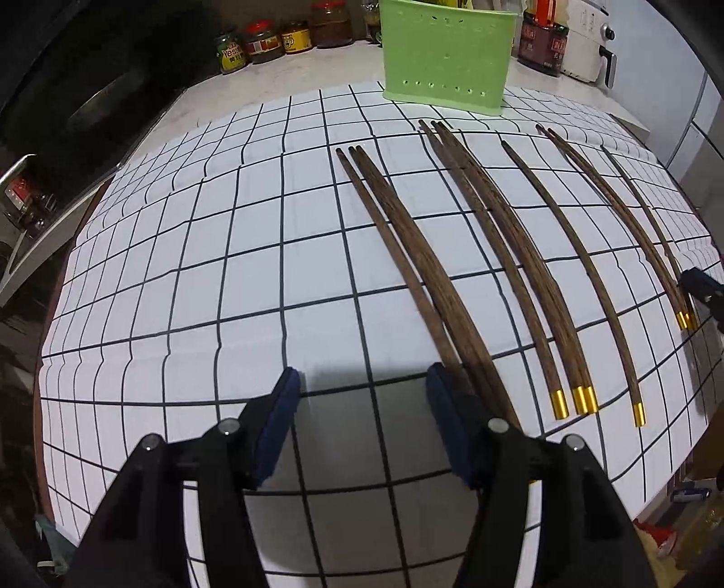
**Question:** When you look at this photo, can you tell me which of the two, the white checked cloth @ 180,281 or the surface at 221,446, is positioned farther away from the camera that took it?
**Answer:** the white checked cloth @ 180,281

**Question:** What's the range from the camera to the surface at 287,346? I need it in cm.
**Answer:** 14 centimeters

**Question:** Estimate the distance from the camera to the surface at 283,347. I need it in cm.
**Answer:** 14 centimeters

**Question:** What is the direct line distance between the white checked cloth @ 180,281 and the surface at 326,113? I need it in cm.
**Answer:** 23 centimeters

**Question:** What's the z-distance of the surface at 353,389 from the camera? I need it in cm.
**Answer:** 13 centimeters

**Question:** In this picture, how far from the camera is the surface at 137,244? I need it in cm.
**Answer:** 19 centimeters

